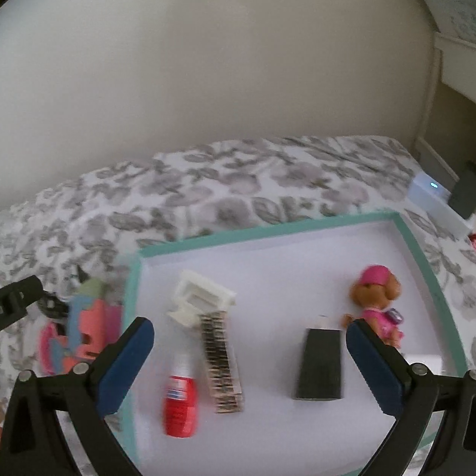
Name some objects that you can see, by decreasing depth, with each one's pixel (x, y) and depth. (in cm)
- white plastic part: [432, 197], 23.8 cm
- white tray with green rim: [284, 276], 22.1 cm
- white plastic part: [195, 294], 19.0 cm
- colorful plastic toy: [89, 324], 18.6 cm
- brown and pink dog toy: [375, 290], 16.8 cm
- red and white bottle: [180, 413], 13.9 cm
- black rectangular box: [320, 379], 12.9 cm

